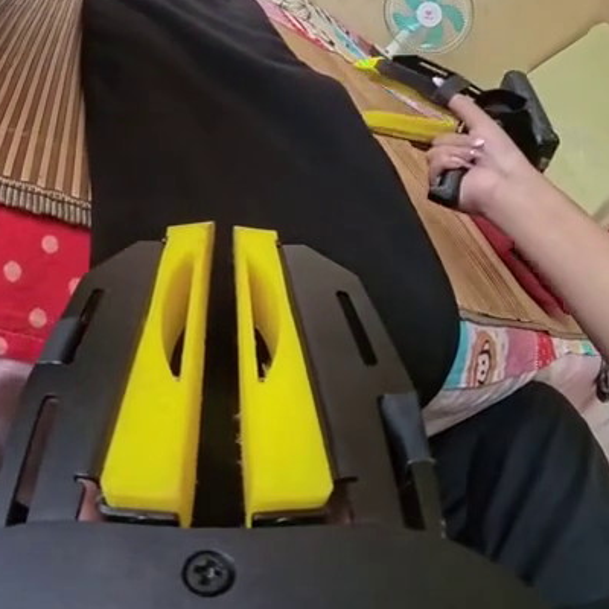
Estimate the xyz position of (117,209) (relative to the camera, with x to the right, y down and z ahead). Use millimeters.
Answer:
(-88, -44, 188)

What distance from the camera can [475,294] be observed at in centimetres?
48.2

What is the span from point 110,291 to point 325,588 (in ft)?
0.24

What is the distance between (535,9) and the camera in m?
1.74

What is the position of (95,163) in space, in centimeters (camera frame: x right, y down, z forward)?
(-10.6, -7.0, 19.3)

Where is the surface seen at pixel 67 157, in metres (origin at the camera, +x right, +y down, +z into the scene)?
(-0.119, -0.072, 0.186)

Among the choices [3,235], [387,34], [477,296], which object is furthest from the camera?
[387,34]

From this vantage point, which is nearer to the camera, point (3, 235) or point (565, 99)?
point (3, 235)

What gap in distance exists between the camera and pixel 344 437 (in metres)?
0.07

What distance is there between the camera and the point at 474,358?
0.44 meters

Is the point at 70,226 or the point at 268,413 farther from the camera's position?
the point at 70,226

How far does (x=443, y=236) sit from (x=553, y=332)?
27.9 cm

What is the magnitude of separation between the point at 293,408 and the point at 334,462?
13 mm

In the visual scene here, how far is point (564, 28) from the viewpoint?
185.8cm

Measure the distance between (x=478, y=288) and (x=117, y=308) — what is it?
484 mm

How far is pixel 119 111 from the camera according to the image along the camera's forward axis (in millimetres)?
229

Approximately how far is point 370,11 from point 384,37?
15.0cm

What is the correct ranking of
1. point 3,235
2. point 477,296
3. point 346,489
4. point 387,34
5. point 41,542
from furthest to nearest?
point 387,34, point 477,296, point 3,235, point 346,489, point 41,542

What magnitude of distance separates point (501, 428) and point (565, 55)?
238.8 centimetres

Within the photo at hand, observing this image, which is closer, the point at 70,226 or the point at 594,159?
the point at 70,226

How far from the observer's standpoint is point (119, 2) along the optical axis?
1.017 ft

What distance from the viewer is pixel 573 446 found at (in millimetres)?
445

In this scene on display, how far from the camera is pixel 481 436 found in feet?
1.77
